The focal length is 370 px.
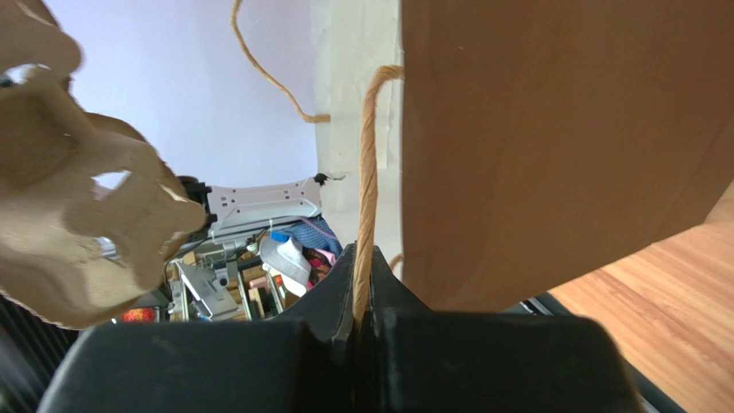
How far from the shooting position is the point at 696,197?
0.269m

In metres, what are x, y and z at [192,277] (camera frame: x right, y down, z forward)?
(-0.509, 0.218, 1.106)

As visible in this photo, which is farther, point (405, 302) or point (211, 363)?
point (405, 302)

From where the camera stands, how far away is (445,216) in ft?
0.525

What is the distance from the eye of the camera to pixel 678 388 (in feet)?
1.050

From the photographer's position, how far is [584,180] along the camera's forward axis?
0.200 meters

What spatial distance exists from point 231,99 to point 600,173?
0.819 meters

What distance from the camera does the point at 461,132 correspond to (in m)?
0.147

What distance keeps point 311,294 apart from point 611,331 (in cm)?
39.3

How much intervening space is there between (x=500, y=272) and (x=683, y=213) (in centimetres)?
18.4

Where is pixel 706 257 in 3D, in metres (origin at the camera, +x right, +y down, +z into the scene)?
(0.267, 0.040, 0.284)

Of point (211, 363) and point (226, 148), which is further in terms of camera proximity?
point (226, 148)

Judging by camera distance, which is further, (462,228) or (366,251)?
(462,228)

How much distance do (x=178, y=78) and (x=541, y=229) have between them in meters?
0.825

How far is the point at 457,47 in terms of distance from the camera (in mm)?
133

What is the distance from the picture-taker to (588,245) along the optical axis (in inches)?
8.99

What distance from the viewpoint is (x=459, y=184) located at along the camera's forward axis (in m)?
0.157

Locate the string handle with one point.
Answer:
[369,171]
